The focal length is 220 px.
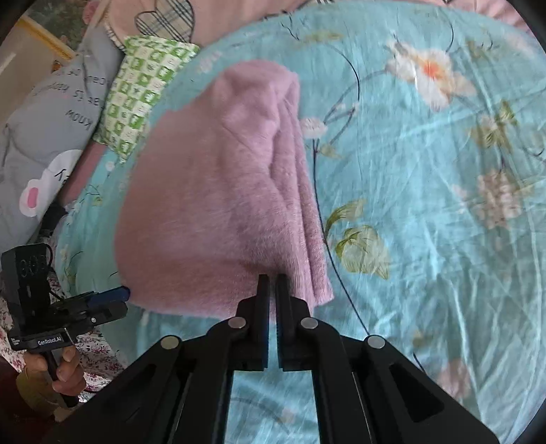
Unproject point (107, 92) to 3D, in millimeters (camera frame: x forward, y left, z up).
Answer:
(364, 438, 346)

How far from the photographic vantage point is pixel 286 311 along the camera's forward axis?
3.39 inches

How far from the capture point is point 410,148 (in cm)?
13.9

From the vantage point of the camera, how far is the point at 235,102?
0.162 m

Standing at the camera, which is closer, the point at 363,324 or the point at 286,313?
the point at 286,313

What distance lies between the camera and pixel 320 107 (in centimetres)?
18.5

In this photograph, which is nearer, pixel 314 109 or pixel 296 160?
pixel 296 160

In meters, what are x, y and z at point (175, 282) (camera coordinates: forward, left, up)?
(0.147, 0.074, -0.046)

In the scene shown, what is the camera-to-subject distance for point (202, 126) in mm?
176

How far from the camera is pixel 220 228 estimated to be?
13.2 cm

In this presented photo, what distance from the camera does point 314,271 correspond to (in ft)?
0.422

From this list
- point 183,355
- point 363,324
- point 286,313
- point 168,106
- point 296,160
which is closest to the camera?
point 183,355

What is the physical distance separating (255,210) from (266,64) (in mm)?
166

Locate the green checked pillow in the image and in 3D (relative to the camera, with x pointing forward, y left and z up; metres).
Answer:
(138, 90), at (0.373, 0.323, 0.318)

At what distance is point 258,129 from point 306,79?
4.59 inches

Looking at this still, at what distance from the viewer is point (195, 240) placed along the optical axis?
0.458 feet

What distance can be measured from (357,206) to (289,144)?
66 millimetres

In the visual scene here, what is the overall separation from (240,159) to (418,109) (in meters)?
0.163
